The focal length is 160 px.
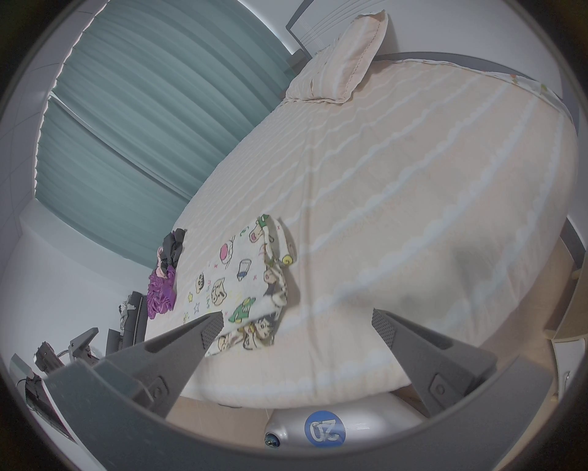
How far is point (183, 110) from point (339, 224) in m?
1.677

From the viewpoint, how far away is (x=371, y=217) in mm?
182

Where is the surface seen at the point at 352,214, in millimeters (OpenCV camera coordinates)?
(78, -28, 201)

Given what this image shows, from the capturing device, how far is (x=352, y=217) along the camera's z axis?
0.655 ft

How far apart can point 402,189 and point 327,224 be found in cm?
11.0

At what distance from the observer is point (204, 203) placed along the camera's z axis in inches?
32.24

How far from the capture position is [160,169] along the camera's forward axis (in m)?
1.239

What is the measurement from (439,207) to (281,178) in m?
0.310

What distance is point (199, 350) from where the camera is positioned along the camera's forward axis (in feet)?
0.207

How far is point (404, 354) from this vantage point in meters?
0.054

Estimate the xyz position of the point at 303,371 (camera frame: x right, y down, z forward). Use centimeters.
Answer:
(1.1, 15.3, 14.6)

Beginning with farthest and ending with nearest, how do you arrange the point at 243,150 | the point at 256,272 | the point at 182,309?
the point at 243,150 → the point at 182,309 → the point at 256,272

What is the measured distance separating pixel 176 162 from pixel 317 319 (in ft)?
5.951

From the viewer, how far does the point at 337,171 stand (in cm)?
25.4

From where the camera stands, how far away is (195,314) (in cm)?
27.3

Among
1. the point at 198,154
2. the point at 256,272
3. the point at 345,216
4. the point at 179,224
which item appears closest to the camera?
the point at 345,216

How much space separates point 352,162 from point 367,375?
0.288m

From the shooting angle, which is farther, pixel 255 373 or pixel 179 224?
pixel 179 224

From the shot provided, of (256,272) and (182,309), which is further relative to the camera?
(182,309)

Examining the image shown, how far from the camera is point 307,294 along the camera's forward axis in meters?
0.185

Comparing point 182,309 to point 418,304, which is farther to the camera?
point 182,309

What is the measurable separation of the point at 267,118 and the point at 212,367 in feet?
4.298

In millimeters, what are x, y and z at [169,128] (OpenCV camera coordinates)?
(-1132, -977, 1032)
